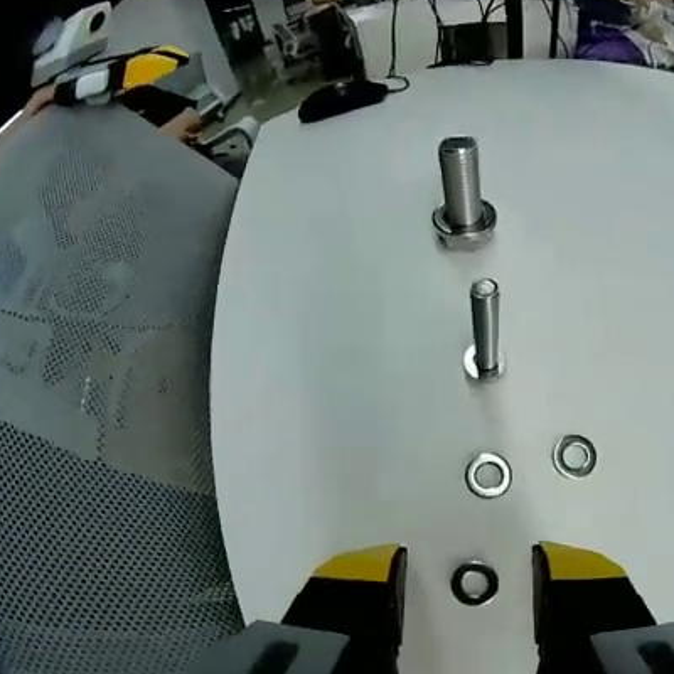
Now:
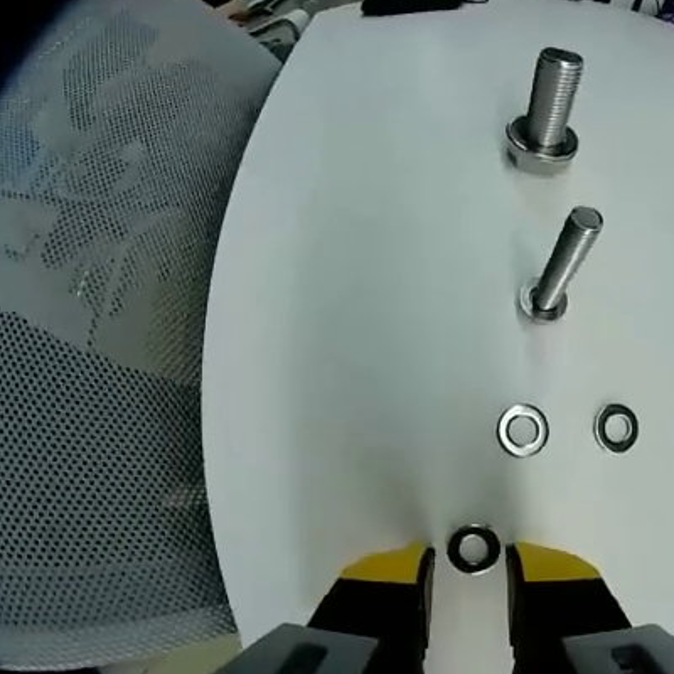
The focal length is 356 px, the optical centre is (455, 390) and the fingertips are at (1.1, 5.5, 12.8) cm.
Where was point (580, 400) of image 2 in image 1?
[536, 439]
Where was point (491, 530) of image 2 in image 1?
[486, 565]
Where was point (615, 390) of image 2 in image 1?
[568, 423]
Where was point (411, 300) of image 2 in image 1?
[375, 384]
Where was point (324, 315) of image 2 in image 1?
[306, 410]
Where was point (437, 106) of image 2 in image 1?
[374, 206]
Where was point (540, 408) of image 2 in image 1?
[500, 453]
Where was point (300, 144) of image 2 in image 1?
[265, 258]
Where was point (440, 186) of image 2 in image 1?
[385, 279]
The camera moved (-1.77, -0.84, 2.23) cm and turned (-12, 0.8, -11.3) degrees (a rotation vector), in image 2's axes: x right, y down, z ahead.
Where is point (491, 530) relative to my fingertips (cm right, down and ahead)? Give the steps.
Same point in image 1: (486, 565)
Lens distortion: too large to triangulate
Depth ≈ 12.6 cm
Right of the camera ≈ 1.3 cm
Down from the camera ≈ 5.3 cm
Offset = (right, down, depth) - fingertips = (1.3, 5.3, 12.6) - (1.1, 5.5, 12.8) = (0.2, -0.2, -0.2) cm
If I closed now, would that point be between the fingertips? yes
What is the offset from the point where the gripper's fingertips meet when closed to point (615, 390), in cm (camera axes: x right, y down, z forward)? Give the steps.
Same point in image 1: (568, 423)
Lens distortion: too large to triangulate
Depth ≈ 13.5 cm
Right of the camera ≈ 6.6 cm
Down from the camera ≈ 0.0 cm
Offset = (right, down, depth) - fingertips = (6.6, 0.0, 13.5) - (1.1, 5.5, 12.8) = (5.5, -5.5, 0.7) cm
If I closed now, would that point be between the fingertips? no
